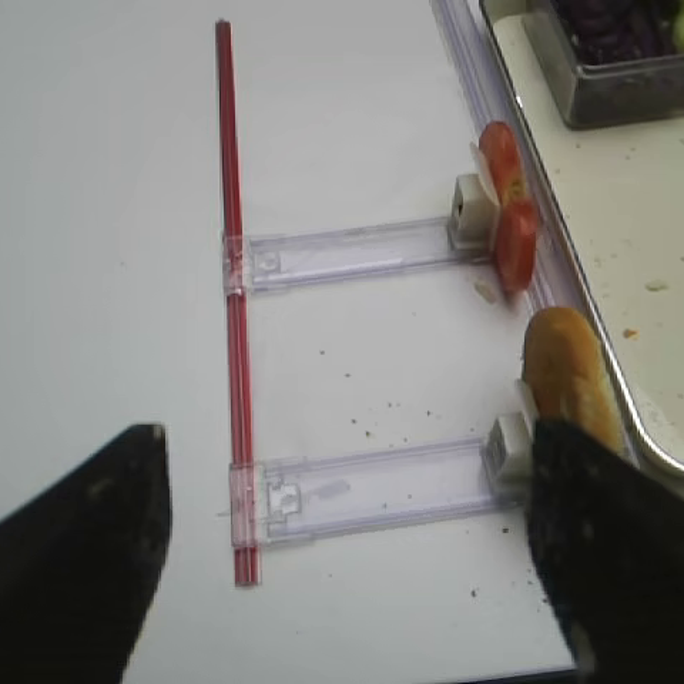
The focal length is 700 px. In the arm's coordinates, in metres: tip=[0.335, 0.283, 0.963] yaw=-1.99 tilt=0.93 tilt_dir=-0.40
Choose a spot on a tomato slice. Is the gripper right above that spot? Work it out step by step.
Tomato slice: at (516, 235)
Spot straight below the gripper: (353, 636)
Offset right in the image ≈ 0.082 m
Offset up in the image ≈ 0.171 m
Image right, in the arm's axes = (cos(yaw), sin(yaw)) = (cos(-1.99), sin(-1.99)) = (-0.407, -0.913)
Image up, in the arm's axes = (-sin(yaw), cos(yaw)) = (0.913, -0.407)
Move = offset right · image right + offset up · image up = 0.082 · (-0.407, -0.913) + 0.171 · (0.913, -0.407) = (0.123, -0.144) m
Goal = tip + move = (0.335, 0.283) + (0.123, -0.144) = (0.458, 0.139) m
Length of the move = √(0.123² + (-0.144)²) = 0.189 m
Lined up (within 0.02 m)? 0.189 ≥ 0.02, so no
